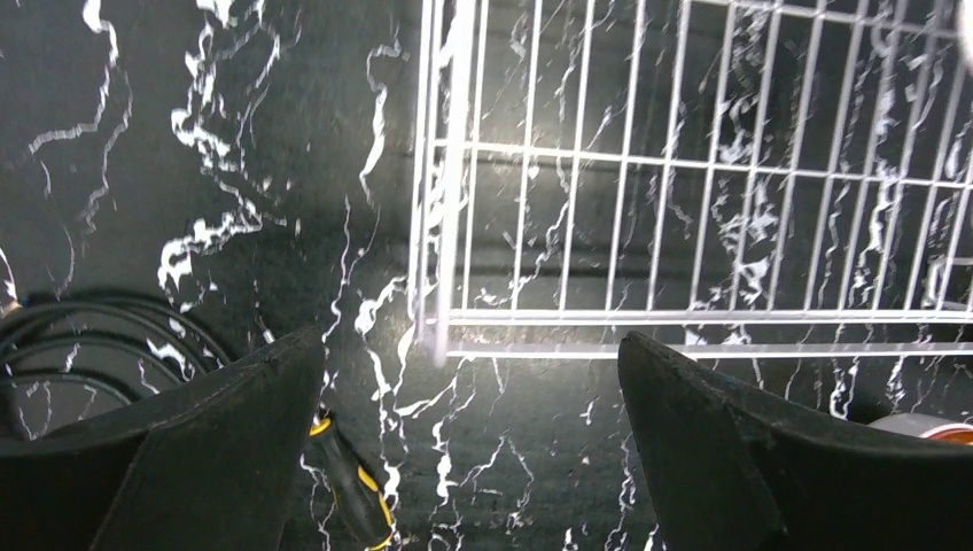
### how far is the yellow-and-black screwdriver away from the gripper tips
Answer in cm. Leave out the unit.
18.7

